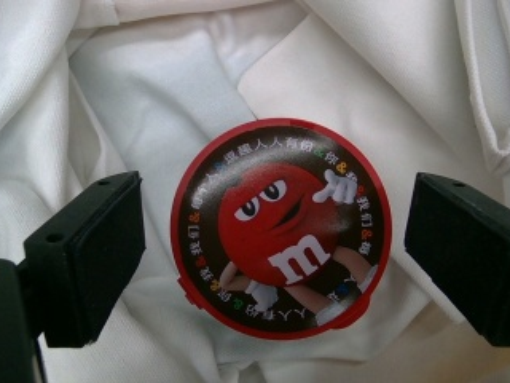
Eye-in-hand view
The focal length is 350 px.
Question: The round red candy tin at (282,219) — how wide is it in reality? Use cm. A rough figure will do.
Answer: Around 6 cm across.

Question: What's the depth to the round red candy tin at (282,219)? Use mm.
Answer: The camera is 97 mm from the round red candy tin at (282,219).

